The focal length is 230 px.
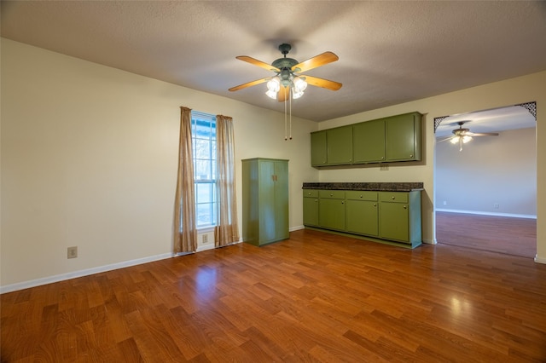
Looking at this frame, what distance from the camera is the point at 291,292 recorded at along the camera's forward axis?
2363mm

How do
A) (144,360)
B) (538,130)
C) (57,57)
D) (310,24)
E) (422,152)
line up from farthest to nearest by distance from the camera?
(422,152) → (538,130) → (57,57) → (310,24) → (144,360)

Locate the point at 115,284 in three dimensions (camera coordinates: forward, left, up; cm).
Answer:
(259, 175, -115)

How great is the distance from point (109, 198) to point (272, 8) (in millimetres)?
2886

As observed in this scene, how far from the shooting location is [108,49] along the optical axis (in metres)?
2.59

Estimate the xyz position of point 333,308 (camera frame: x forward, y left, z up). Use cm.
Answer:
(207, -54, -113)

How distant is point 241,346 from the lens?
161 cm

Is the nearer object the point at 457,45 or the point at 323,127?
the point at 457,45

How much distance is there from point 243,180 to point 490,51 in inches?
146

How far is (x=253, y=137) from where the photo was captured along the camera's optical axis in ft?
14.8

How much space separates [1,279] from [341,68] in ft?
14.6

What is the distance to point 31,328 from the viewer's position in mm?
1819

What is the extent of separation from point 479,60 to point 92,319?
4.85 meters

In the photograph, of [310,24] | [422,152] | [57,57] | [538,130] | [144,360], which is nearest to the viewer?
[144,360]

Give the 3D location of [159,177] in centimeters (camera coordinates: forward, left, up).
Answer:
(339, 165, 6)

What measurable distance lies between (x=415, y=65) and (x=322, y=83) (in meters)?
1.32

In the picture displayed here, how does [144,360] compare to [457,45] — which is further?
[457,45]

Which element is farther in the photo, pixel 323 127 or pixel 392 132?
pixel 323 127

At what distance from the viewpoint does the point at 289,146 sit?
5.20 meters

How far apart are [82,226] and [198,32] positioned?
2607mm

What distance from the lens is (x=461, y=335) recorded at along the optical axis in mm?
1689

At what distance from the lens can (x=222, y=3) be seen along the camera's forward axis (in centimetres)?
189

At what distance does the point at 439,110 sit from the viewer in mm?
3986
